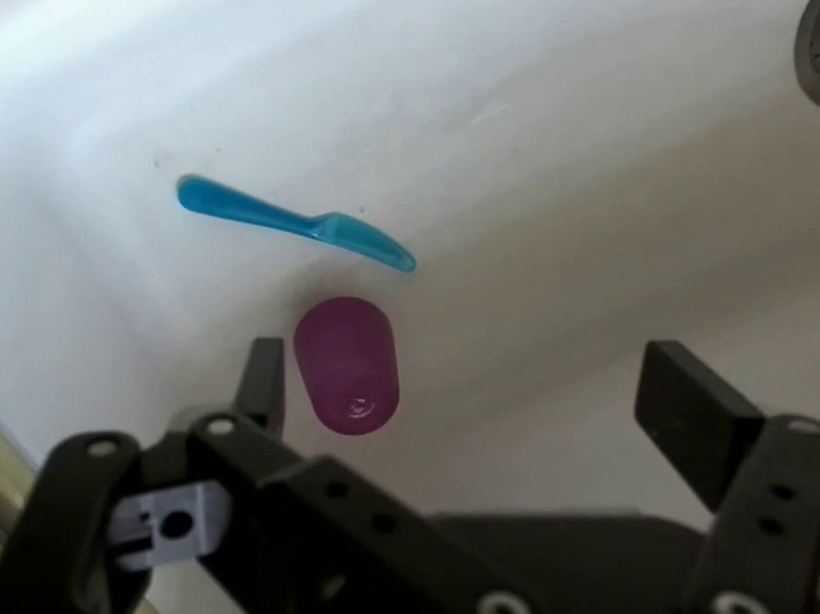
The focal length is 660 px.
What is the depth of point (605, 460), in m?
0.589
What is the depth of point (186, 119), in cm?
42.8
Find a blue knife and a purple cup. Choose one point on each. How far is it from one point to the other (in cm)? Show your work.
Blue knife: pixel (293, 222), depth: about 46.5 cm
Purple cup: pixel (348, 367), depth: about 43.8 cm
Gap in the image plane: about 10.6 cm
Depth gap = 46.5 - 43.8 = 2.7 cm
Total distance = sqrt(gap in the image plane^2 + depth gap^2) = sqrt(10.6^2 + 2.7^2) = 10.9 cm
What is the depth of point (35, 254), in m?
0.390
